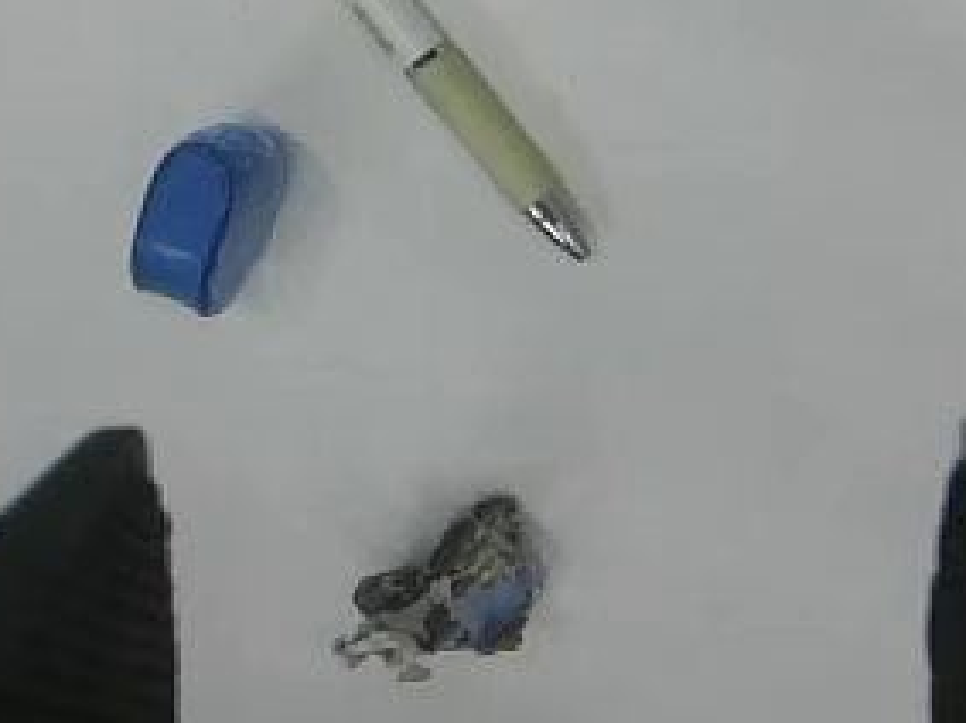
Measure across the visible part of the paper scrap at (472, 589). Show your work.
Physical size ≈ 4.4 cm
Opposite edges: (374, 659), (538, 543)
Apparent size = √((538 - 374)² + (659 - 543)²) = 201 px
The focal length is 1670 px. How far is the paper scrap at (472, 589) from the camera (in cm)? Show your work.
Depth = focal length × physical size / apparent size = 1670 × 4.4 / 201 = 36.6 cm
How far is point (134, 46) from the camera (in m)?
0.376
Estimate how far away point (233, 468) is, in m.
0.375
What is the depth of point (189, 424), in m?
0.377
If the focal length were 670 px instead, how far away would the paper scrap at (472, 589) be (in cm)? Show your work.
Depth = focal length × physical size / apparent size = 670 × 4.4 / 201 = 14.7 cm
